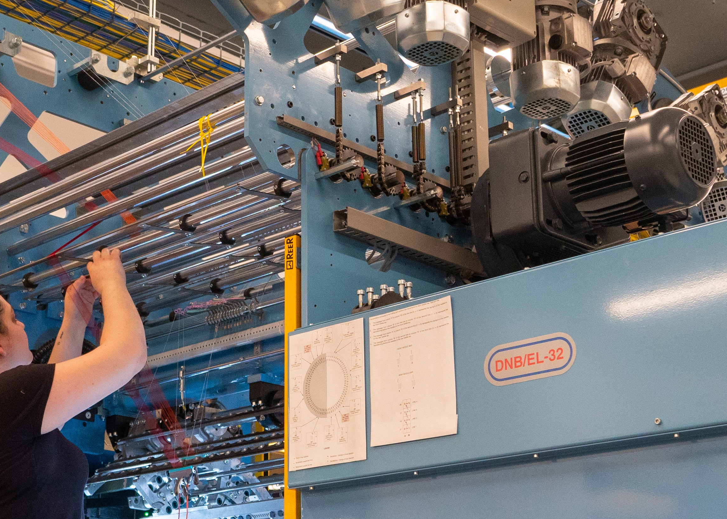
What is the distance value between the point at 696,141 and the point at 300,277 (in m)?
0.84

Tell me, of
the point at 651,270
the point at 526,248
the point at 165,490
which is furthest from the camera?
the point at 165,490

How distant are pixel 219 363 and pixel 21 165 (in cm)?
186

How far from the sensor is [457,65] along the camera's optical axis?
3230 mm

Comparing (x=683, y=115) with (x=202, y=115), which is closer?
(x=683, y=115)

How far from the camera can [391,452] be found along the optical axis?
8.00ft

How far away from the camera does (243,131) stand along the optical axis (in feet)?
9.19

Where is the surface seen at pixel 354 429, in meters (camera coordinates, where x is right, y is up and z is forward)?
(-0.02, -0.33, 2.51)

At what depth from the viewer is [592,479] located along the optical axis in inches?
86.8

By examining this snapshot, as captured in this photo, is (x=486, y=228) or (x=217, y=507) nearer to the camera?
(x=486, y=228)

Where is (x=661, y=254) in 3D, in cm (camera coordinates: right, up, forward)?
(49, 1, 219)

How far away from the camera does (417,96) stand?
3162 millimetres

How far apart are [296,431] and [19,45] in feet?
5.56

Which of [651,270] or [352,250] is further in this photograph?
[352,250]

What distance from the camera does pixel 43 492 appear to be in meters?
2.54

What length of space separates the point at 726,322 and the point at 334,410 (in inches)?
31.8

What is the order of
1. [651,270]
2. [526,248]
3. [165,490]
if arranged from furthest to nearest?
1. [165,490]
2. [526,248]
3. [651,270]

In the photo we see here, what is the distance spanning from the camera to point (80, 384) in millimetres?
2490

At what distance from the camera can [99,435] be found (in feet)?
12.4

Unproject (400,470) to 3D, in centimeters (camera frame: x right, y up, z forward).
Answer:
(7, -40, 242)

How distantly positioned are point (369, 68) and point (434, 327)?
0.99 meters

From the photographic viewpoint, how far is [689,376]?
82.7 inches

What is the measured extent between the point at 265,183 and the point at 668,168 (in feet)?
3.05
